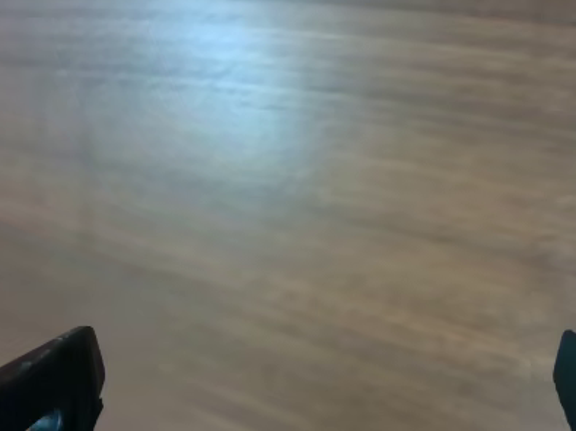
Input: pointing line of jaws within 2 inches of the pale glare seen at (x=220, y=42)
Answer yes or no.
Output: no
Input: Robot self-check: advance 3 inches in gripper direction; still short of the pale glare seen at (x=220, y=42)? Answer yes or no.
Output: yes
